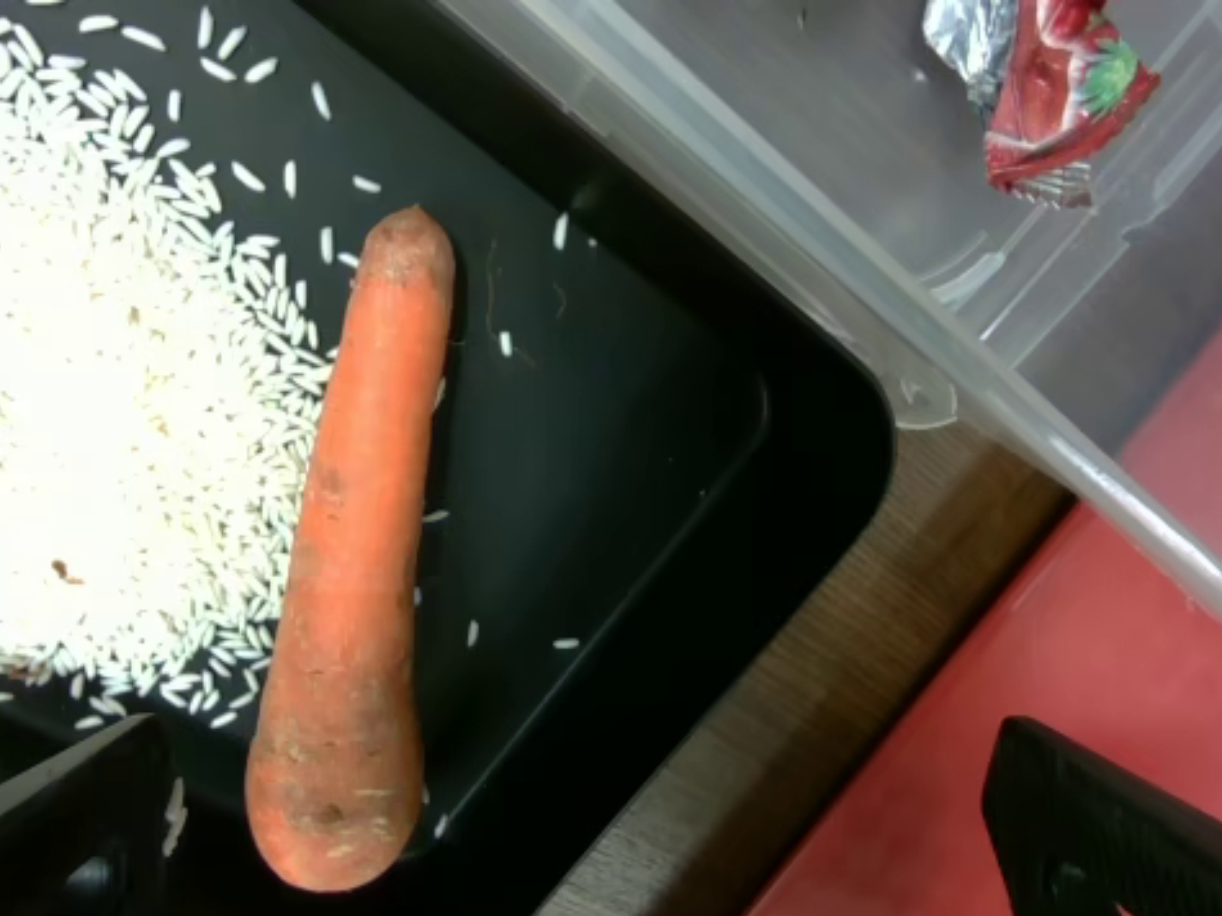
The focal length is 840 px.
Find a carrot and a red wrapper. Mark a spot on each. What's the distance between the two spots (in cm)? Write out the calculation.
Carrot: at (333, 786), depth ≈ 17.0 cm
Red wrapper: at (1081, 81), depth ≈ 15.7 cm
Gap across the image ≈ 20.1 cm
Depth gap = 17.0 - 15.7 = 1.3 cm
Distance = √(gap across the image² + depth gap²) = √(20.1² + 1.3²) = 20.1 cm
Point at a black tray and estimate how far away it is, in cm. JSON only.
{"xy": [665, 451], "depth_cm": 19.7}
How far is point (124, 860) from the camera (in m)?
0.09
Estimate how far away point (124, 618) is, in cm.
18.6
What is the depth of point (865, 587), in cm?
22.5
